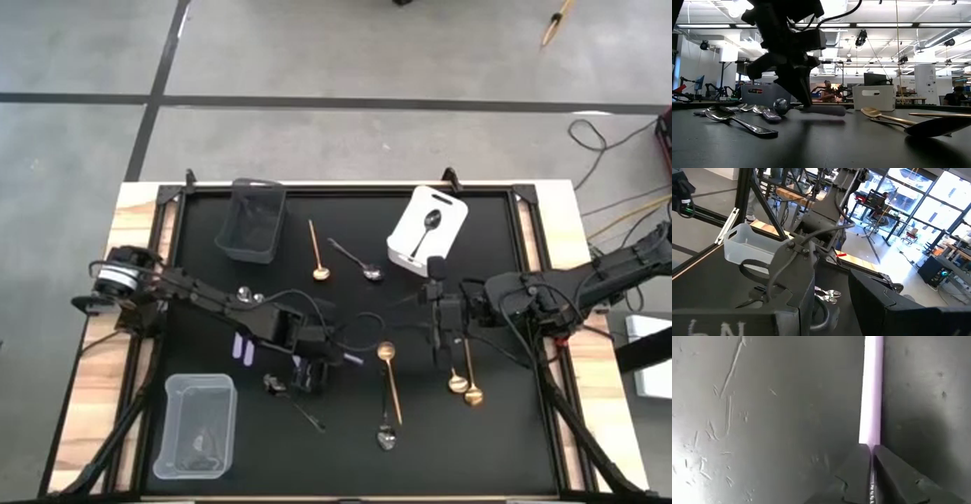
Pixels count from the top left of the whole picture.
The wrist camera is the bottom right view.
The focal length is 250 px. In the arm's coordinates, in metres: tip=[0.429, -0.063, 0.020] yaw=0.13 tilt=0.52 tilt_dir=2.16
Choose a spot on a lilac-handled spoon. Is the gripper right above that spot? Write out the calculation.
Lilac-handled spoon: at (871, 375)
Going straight down, the gripper lands at: (877, 452)
Gap right in the image: about -0.001 m
Gap up in the image: about 0.038 m
Image right, in the arm's axes = (cos(yaw), sin(yaw)) = (cos(0.13), sin(0.13)) = (0.992, 0.130)
Image up, in the arm's axes = (-sin(yaw), cos(yaw)) = (-0.130, 0.992)
Move = gap right * image right + gap up * image up = -0.001 * (0.992, 0.130) + 0.038 * (-0.130, 0.992) = (-0.006, 0.038) m
Target = tip + move = (0.429, -0.063) + (-0.006, 0.038) = (0.423, -0.025) m
Length of the move = sqrt((-0.006)^2 + 0.038^2) = 0.038 m
Lined up (within 0.02 m)? 0.038 >= 0.02, so no
